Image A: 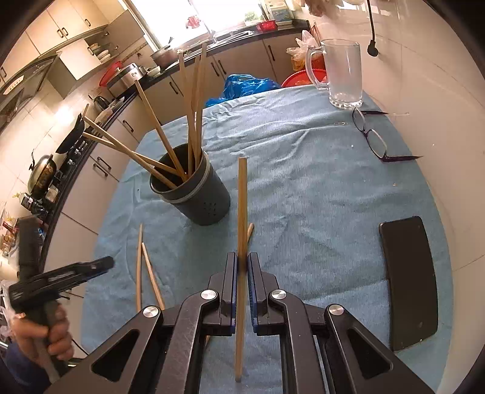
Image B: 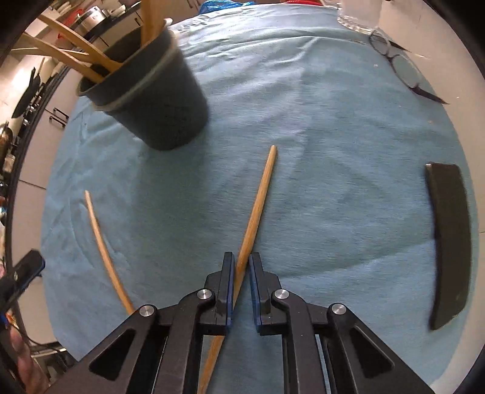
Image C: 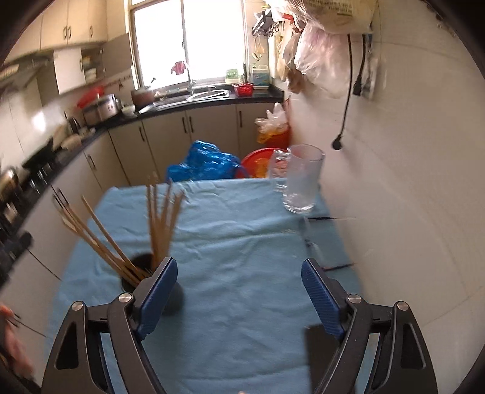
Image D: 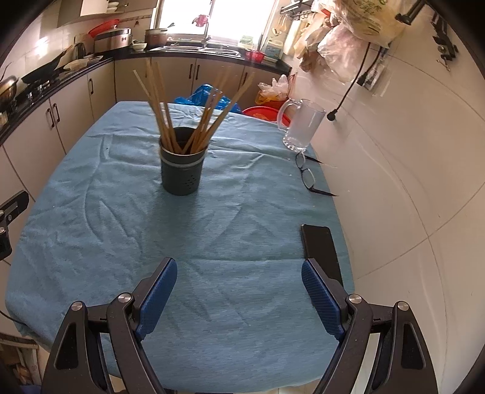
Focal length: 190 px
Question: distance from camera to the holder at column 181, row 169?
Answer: 10.8 in

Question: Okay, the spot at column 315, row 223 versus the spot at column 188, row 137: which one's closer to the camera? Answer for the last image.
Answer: the spot at column 188, row 137

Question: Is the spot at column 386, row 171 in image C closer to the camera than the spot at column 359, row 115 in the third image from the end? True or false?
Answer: false

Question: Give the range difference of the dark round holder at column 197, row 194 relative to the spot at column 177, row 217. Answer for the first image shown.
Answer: -3.6 in

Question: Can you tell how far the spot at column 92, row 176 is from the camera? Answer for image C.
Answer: 41.3 in

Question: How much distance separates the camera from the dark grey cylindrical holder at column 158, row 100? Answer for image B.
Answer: 4.0 in

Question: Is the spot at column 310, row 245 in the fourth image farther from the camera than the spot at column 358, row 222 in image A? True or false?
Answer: true

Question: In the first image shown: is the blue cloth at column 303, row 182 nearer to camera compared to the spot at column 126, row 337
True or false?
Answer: false

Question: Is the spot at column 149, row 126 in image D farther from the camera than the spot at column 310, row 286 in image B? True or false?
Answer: true

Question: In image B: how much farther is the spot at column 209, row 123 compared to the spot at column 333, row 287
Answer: 1.8 in

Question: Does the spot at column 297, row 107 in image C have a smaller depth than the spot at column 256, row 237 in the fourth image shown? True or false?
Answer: false

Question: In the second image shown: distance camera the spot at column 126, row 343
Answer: 1.9 in

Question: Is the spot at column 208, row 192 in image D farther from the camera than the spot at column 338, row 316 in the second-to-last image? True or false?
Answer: true

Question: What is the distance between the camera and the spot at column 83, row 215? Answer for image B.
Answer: 6.9 in

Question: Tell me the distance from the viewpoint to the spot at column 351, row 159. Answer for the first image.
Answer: 9.7 in

